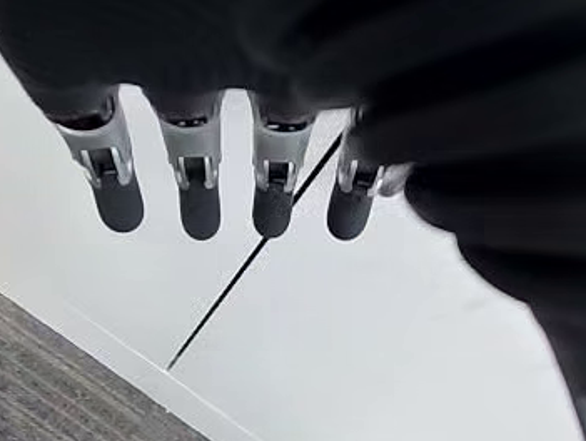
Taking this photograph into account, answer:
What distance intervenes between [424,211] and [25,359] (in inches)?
23.99

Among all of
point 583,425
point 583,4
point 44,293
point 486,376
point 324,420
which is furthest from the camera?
point 44,293

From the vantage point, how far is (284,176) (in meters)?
0.154

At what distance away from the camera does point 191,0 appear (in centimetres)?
7.1

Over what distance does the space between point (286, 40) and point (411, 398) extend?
0.334 meters

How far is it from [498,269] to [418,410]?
319 mm

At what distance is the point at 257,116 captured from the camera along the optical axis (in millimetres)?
141

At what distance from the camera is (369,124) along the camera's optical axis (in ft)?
0.256

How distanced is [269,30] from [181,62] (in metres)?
0.018

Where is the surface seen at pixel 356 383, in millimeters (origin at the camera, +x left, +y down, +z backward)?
(-47, 123, -380)

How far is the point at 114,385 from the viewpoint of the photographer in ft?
1.946

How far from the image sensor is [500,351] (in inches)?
10.97

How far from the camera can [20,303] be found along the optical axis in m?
0.588

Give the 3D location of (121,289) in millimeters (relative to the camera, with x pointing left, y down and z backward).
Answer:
(158, 63, -453)

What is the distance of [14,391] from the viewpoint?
55.0cm

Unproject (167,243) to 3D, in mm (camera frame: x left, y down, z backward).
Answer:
(92, 16, -365)

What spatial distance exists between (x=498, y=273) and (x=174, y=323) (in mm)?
407

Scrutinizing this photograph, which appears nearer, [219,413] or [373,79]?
[373,79]

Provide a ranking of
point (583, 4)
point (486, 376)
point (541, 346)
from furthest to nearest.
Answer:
point (486, 376) → point (541, 346) → point (583, 4)

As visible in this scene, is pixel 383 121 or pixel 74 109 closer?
pixel 383 121

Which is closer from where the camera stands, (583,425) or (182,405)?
(583,425)

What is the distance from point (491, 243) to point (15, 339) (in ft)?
2.054

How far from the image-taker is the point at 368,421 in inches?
16.42
